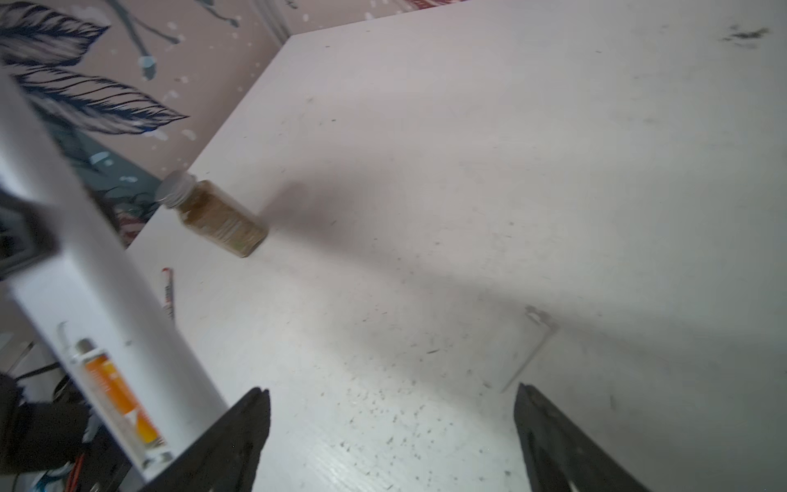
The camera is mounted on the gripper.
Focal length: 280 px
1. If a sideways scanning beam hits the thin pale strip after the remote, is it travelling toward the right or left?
Right.
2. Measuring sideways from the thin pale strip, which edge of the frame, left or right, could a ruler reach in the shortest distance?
Right.
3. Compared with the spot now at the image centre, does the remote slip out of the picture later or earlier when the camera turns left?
Later.
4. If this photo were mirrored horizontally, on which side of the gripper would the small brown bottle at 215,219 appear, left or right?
Right.
